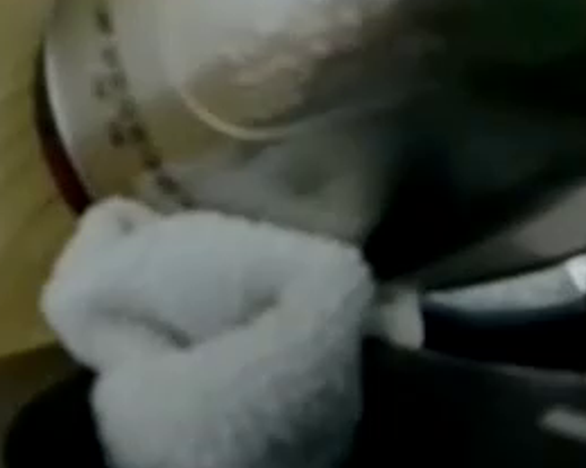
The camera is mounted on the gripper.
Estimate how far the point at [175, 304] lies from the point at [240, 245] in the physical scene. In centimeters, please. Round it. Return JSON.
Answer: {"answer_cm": 2}
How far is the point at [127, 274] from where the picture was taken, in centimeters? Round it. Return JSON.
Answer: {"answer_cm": 8}
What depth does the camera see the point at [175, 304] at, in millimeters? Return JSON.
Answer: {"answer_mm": 84}
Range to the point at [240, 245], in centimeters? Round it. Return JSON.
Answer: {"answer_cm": 8}
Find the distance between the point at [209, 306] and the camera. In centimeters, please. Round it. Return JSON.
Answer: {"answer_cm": 8}
